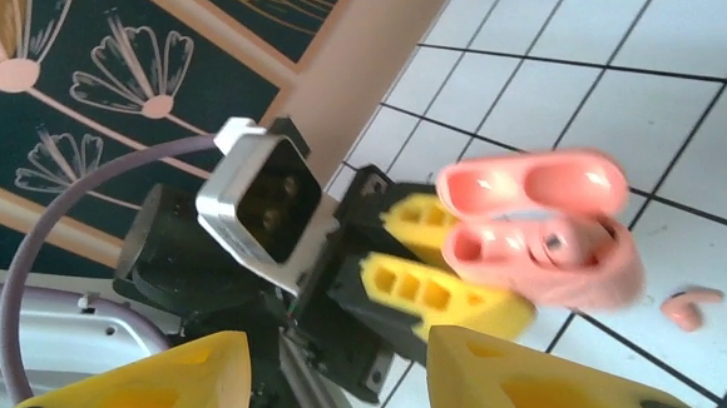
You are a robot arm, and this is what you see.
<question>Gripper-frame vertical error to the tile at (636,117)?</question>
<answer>Move the gripper 6.6 centimetres down.</answer>
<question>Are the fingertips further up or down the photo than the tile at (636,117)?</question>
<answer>The fingertips are further down in the photo.</answer>
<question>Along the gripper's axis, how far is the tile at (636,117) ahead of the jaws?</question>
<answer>It's 31.0 centimetres.</answer>
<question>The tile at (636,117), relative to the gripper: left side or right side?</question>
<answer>Pretty sure it's right.</answer>
